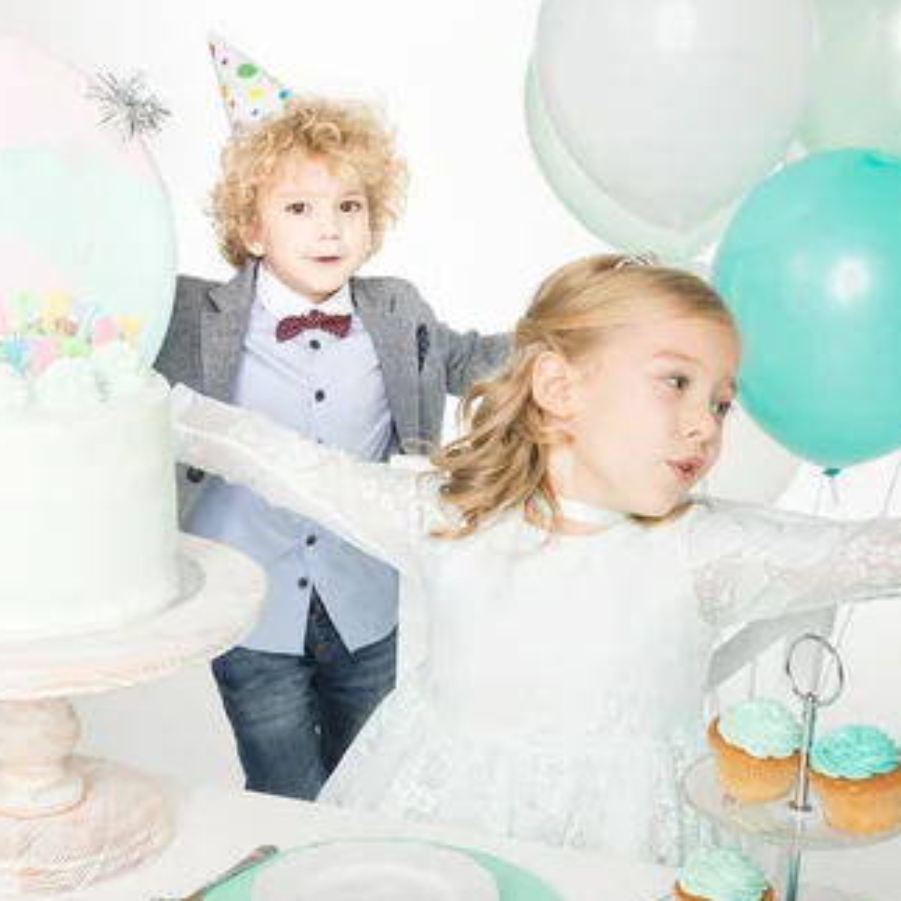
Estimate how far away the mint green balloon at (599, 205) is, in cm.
277.9
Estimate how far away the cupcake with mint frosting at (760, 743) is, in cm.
172.7
